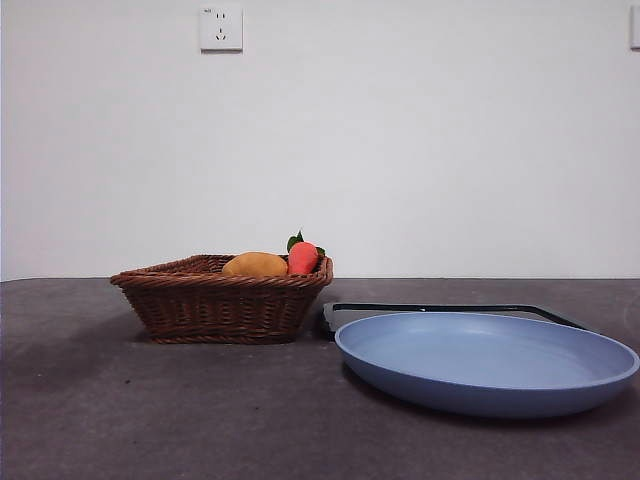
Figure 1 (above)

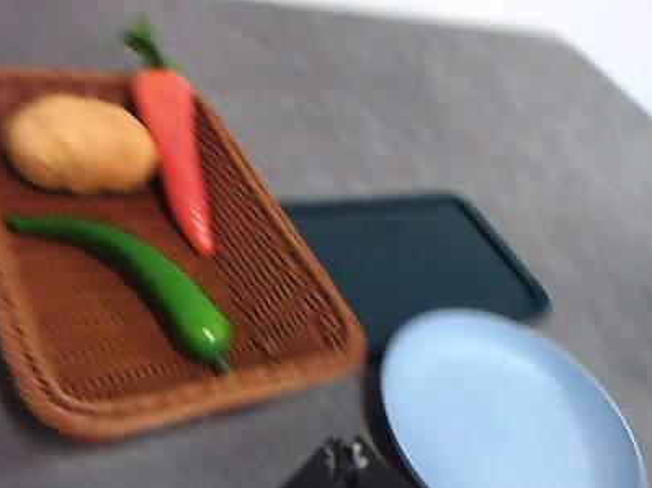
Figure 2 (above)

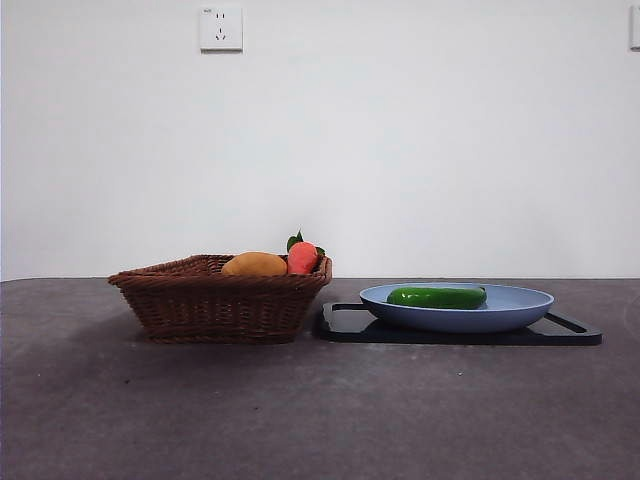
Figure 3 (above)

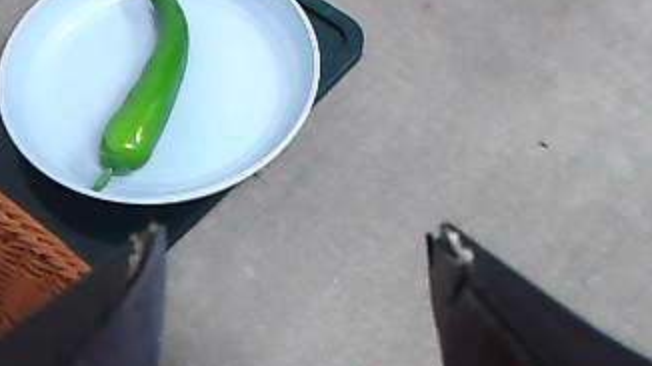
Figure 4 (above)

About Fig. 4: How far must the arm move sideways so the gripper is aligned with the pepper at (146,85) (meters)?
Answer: left by 0.097 m
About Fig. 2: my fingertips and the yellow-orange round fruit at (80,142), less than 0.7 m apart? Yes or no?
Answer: yes
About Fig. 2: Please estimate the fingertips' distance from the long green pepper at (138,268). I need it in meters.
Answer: 0.346 m
